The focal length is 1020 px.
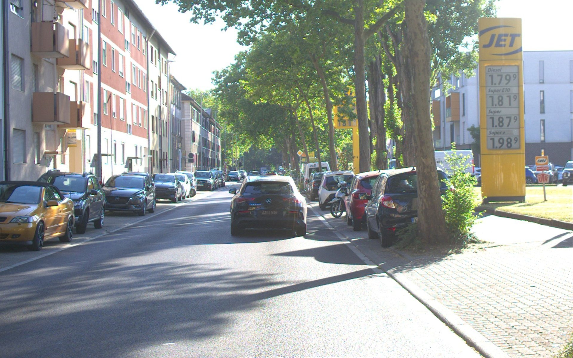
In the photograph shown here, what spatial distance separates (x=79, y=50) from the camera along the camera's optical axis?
4428cm

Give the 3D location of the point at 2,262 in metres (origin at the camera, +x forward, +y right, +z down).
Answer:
(17.89, -4.93, 1.52)

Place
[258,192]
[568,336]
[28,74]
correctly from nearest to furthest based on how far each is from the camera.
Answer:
1. [568,336]
2. [258,192]
3. [28,74]

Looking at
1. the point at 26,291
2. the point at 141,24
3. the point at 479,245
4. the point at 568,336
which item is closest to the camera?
the point at 568,336

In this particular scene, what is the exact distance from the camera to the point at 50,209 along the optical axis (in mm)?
21208

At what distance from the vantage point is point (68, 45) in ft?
130

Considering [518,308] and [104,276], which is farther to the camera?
[104,276]

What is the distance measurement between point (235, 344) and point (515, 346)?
240 cm

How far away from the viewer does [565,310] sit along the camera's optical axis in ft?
34.3

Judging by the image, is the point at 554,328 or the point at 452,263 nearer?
the point at 554,328

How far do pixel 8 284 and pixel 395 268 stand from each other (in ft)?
19.2

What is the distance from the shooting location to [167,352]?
8388 mm

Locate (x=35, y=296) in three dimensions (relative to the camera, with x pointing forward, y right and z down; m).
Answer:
(12.60, -3.06, 1.49)

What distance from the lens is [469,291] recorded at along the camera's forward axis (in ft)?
41.1

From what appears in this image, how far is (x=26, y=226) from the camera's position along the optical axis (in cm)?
2028

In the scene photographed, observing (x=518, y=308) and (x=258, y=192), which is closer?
(x=518, y=308)

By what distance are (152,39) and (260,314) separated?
68057 millimetres

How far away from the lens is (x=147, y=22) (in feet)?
241

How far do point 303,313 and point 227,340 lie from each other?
1.80 meters

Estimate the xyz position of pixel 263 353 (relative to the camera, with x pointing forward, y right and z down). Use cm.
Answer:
(844, -17, 146)

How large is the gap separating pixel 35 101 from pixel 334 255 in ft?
75.5

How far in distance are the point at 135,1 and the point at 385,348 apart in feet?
198

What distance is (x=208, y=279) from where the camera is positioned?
1411cm
